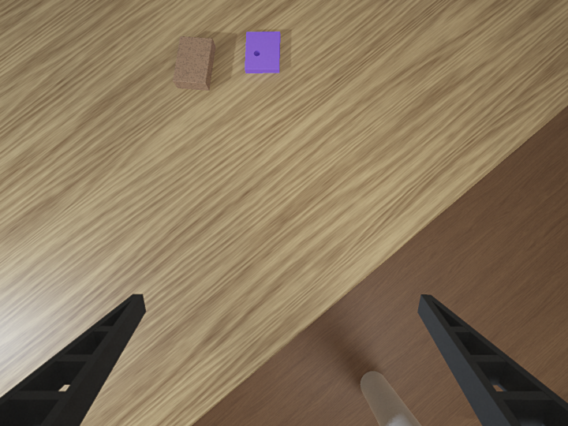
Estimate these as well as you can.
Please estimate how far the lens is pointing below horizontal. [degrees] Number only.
81
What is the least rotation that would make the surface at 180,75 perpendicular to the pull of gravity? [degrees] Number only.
0
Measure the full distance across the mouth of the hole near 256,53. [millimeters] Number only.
9
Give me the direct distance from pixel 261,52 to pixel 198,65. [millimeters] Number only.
94
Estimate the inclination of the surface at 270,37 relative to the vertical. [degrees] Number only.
90
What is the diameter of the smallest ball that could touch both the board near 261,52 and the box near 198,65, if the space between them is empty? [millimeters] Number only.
47
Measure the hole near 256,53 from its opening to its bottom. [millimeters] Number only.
6
